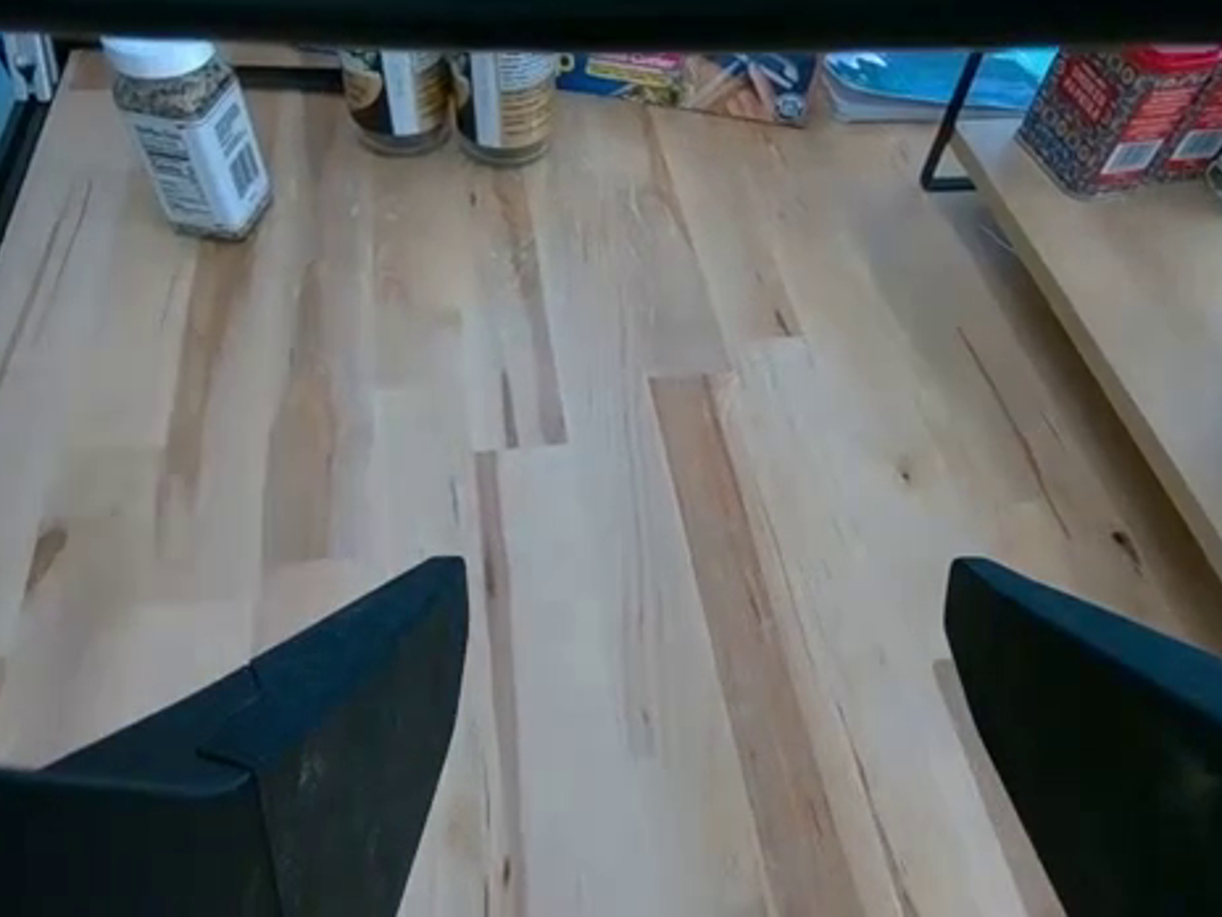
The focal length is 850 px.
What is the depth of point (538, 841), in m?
0.296
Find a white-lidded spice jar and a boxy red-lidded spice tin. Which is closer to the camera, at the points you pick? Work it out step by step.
White-lidded spice jar: at (180, 101), depth ≈ 38.5 cm
Boxy red-lidded spice tin: at (1117, 96), depth ≈ 42.4 cm
Compare the depths: 38.5 < 42.4
Closer to the camera: white-lidded spice jar
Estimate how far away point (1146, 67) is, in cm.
40.6
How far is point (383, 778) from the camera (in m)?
0.079
